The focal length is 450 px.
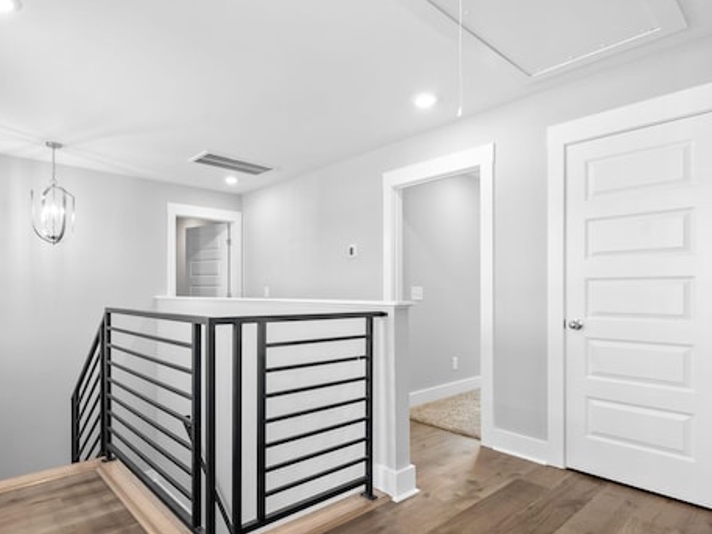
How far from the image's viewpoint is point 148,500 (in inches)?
85.4

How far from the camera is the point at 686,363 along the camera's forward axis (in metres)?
2.50

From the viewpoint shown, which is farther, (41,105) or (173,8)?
(41,105)

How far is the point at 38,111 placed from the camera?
9.85 ft

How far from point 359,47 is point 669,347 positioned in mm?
2277

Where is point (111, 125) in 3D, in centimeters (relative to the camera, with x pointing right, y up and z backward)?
(-187, 108, -332)

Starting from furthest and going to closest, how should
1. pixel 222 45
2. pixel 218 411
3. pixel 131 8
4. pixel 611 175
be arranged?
pixel 218 411, pixel 611 175, pixel 222 45, pixel 131 8

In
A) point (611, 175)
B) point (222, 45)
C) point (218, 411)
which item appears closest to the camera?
point (222, 45)

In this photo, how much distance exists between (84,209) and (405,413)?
12.7 ft

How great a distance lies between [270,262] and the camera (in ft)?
17.2

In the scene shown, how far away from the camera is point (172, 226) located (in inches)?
199

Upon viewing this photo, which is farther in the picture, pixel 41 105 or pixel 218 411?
pixel 218 411

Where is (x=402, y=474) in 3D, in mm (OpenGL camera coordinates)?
(238, -1105, -2405)

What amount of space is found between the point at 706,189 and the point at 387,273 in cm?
214

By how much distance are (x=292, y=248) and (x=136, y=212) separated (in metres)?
1.75

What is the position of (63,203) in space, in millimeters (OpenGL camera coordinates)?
(-2896, 630, -4228)

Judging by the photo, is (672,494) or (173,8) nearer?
(173,8)

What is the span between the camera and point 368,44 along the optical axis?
2411mm

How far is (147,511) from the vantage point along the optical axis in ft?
6.72

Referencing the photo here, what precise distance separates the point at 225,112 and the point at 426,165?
158cm

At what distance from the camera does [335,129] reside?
11.9 feet

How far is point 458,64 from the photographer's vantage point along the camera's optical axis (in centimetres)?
265

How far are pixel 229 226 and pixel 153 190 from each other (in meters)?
1.04
